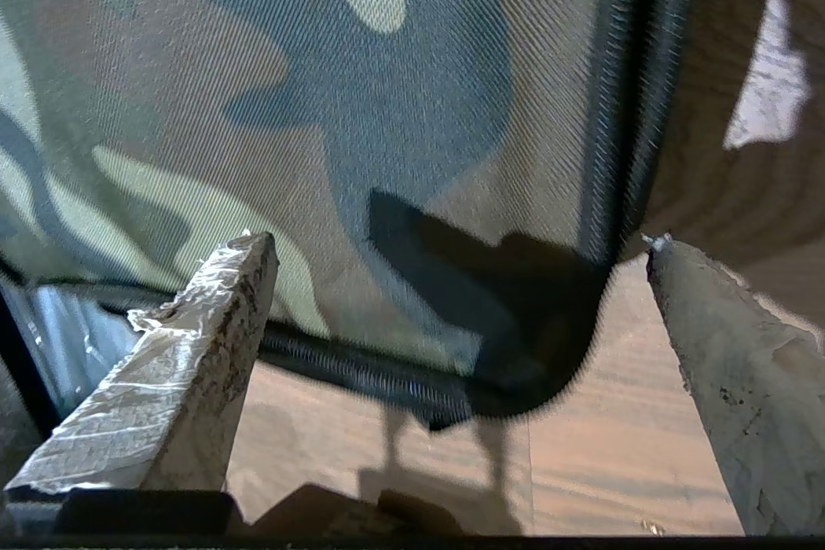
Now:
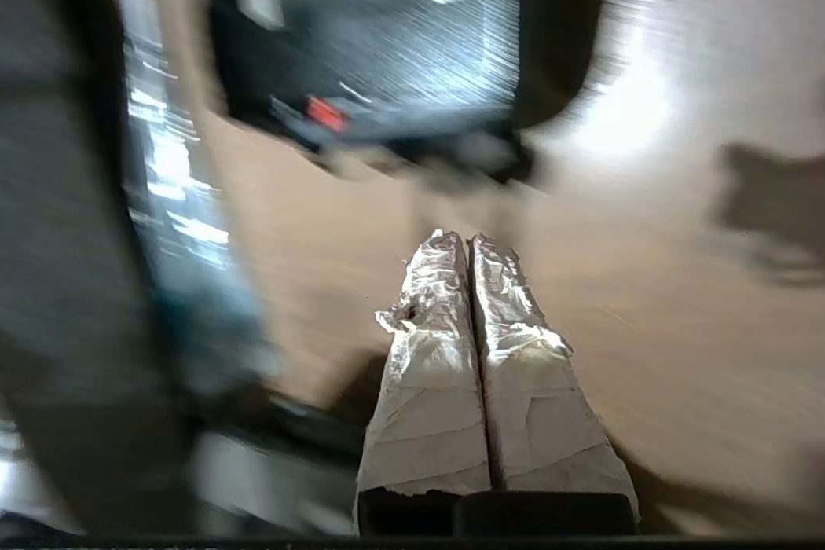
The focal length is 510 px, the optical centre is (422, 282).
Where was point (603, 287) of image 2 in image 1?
[642, 487]
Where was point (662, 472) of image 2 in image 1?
out of view
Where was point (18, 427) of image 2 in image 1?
out of view
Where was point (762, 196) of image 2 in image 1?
out of view
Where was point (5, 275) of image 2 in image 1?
out of view
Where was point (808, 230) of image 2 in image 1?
out of view
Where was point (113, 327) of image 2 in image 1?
out of view
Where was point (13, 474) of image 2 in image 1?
out of view
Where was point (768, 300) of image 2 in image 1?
out of view
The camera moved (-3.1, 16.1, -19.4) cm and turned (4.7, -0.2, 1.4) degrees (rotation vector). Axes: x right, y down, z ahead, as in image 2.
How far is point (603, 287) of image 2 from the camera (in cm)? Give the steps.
Match in image 1: (642, 487)
Lens distortion: small
Corrected for the turn = (642, 487) rotated by (-4.7, 0.2, -1.4) degrees = (658, 532)
Shift in y = 532 − 287 = 245 px
Pixels from centre = 532 − 282 = 250 px
Depth = (focal length × move down − pixels from centre × move ahead) ÷ shift = (510 × 16.1 − 250 × (-19.4)) ÷ 245 = (8211 − (-4850)) ÷ 245 = 13061 ÷ 245 = 53.3 cm
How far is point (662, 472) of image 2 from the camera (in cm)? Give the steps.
Match in image 1: out of view, so can't triangulate
Depth by eye ≈ 57.4 cm
